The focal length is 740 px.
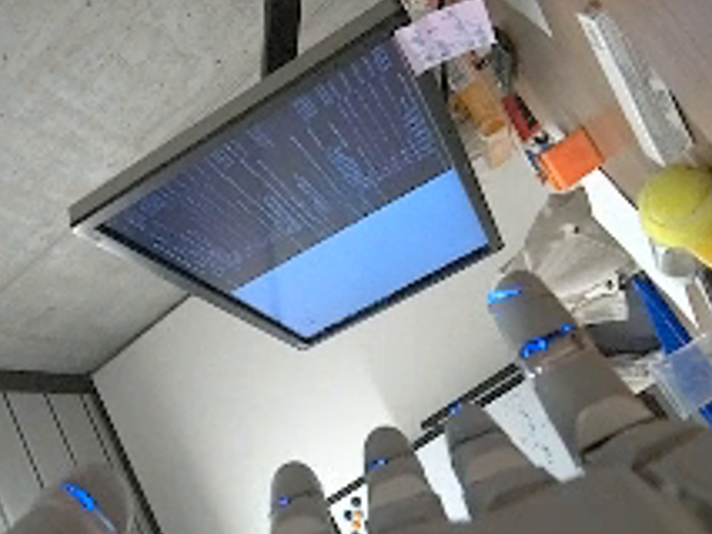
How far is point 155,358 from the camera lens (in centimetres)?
249.8

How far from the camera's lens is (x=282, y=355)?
7.903 ft

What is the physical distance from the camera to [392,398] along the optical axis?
2.299 m

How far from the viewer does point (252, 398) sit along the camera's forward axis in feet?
7.874

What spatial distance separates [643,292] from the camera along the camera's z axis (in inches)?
55.75

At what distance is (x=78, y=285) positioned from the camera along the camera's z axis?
2.012m

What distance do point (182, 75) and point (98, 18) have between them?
0.951ft

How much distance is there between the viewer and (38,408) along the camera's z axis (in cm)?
218.9

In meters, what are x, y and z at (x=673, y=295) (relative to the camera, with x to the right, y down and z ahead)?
(0.442, 0.044, 1.129)

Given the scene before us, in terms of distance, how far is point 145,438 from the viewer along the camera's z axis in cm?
245.4

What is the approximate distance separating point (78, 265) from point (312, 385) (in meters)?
0.827

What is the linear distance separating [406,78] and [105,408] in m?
2.098

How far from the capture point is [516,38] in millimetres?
1086

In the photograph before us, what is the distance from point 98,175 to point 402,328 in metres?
1.048

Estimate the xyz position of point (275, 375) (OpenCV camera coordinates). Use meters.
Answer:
(-0.275, 0.334, 2.399)

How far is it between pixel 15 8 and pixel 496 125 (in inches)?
37.12

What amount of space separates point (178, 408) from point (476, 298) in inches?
40.70

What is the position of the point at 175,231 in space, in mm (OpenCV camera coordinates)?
(-200, -33, 791)
